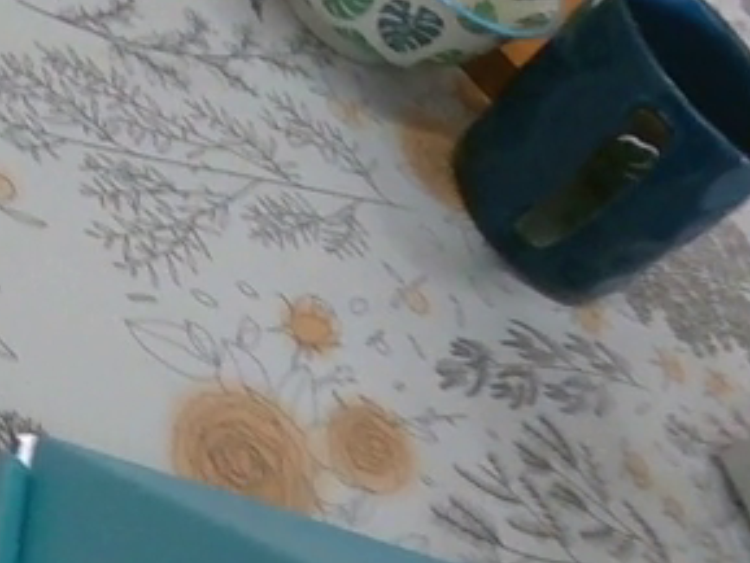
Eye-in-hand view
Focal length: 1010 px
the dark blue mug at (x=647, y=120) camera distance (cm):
29.4
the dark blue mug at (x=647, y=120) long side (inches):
4.6
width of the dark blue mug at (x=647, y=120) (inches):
3.2
